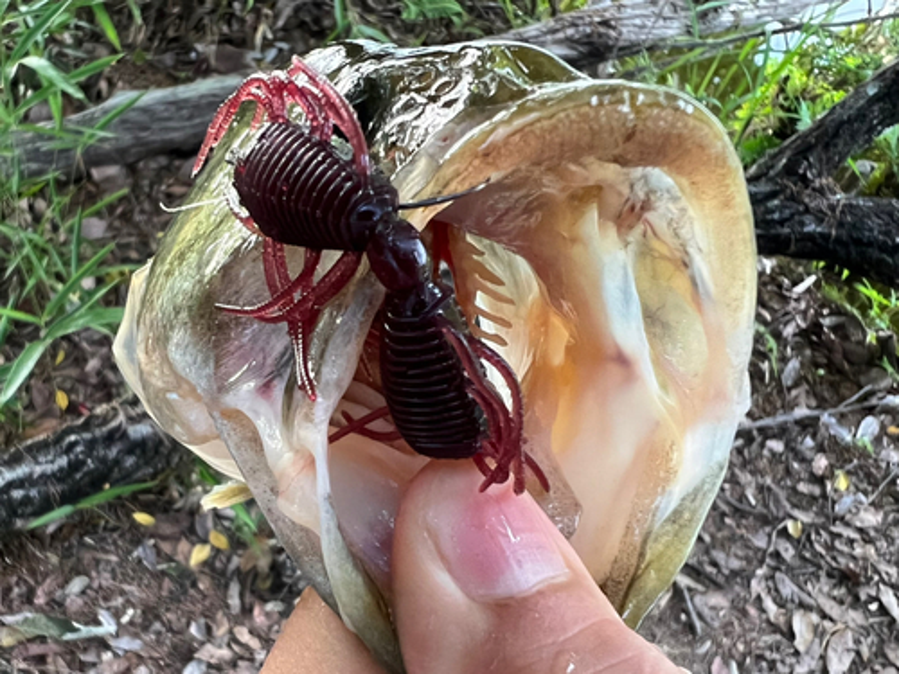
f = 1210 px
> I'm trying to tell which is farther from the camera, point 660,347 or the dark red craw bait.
point 660,347
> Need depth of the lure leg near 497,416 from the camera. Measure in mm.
179 mm
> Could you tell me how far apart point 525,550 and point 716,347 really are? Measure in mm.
44 mm
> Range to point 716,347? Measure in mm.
191 mm
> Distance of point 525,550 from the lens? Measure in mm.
184 mm
